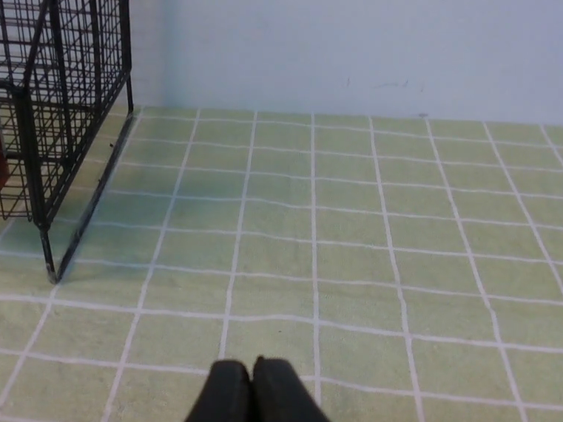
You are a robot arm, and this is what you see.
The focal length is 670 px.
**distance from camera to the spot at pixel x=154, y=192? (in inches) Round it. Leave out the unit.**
19

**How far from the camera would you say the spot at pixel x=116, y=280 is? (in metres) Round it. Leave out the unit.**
0.39

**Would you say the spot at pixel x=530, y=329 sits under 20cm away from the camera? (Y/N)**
N

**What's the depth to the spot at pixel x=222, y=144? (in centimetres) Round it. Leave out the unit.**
54

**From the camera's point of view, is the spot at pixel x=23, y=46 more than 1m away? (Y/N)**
N

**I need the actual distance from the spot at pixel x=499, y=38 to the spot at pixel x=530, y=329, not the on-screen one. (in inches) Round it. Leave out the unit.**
11

